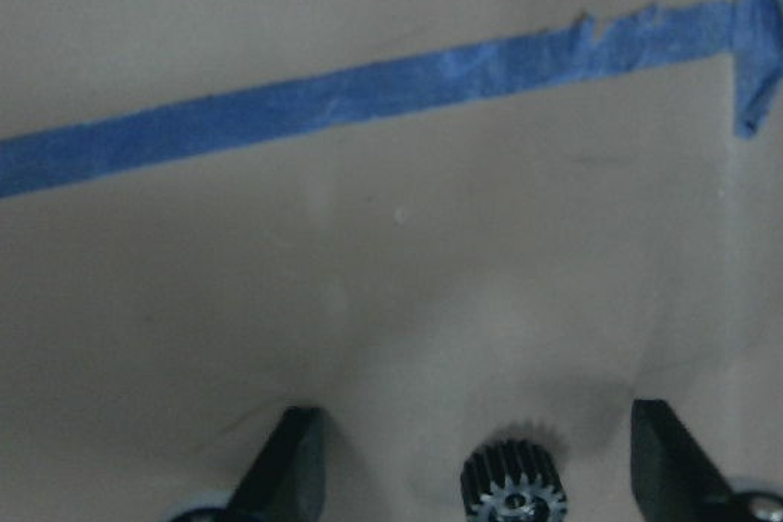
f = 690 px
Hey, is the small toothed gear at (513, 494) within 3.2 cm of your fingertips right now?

yes

